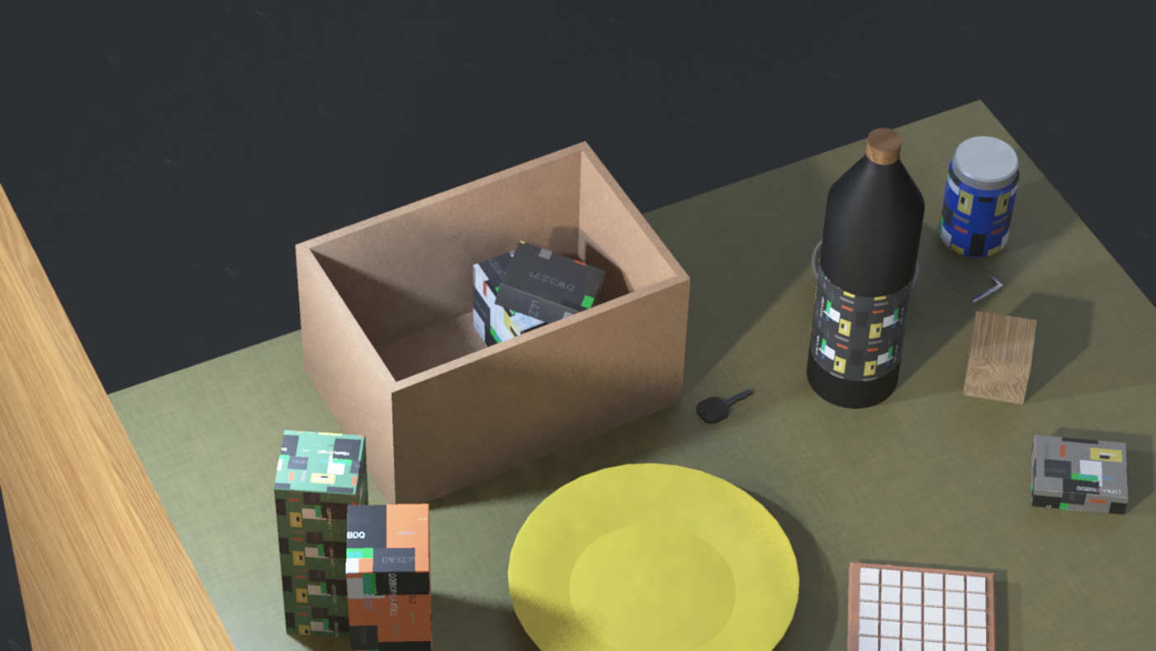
So how far away from us is the box located at (x=317, y=526) in this picture?
a: 6.55 meters
b: 4.02 meters
c: 2.46 meters
d: 10.69 meters
c

What's the range from the camera to the spot at (x=555, y=505)?
a: 4.72 meters
b: 2.65 meters
b

So how much further back is the spot at (x=403, y=199) than the spot at (x=40, y=269), then?
a: 5.59 meters
b: 3.01 meters
c: 1.62 meters
d: 10.37 meters
c

Need depth of the hex key located at (x=988, y=292) from the camera.
a: 2.87 meters
b: 4.54 meters
c: 7.19 meters
a

